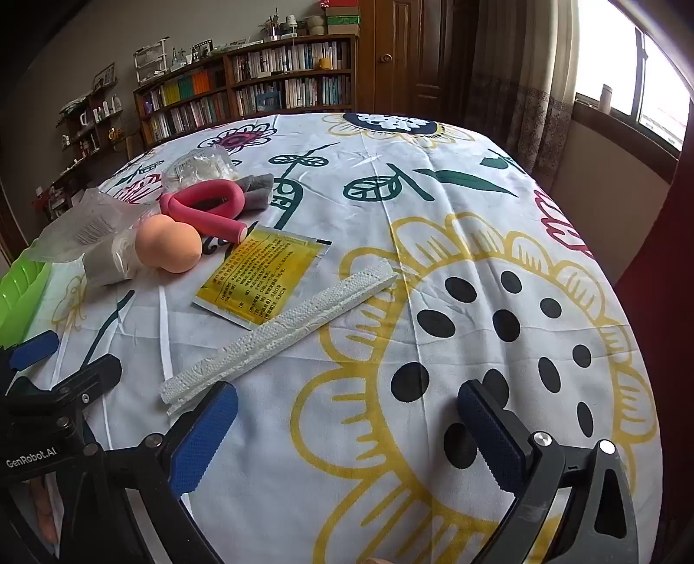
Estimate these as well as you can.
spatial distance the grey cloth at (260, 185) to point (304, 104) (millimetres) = 1690
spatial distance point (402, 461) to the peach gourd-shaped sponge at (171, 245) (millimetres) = 172
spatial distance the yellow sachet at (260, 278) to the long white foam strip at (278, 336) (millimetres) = 44
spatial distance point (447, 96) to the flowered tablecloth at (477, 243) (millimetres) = 1989
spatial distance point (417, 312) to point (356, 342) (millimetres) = 37
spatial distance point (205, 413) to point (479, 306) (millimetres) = 143
